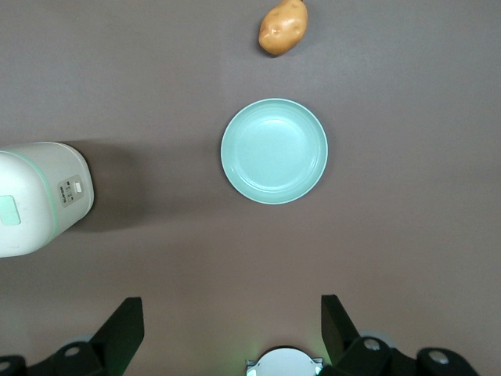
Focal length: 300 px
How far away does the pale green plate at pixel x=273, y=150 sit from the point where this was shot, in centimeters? 57.5 cm, roughly.
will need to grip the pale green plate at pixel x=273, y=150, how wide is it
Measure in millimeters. Probably around 200 mm.
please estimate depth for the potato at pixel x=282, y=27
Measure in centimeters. Its depth is about 48.0 cm.
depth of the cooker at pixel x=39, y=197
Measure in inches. Somewhere near 17.3 in.
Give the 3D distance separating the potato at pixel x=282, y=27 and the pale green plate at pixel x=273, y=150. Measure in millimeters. That's roughly 209 mm.
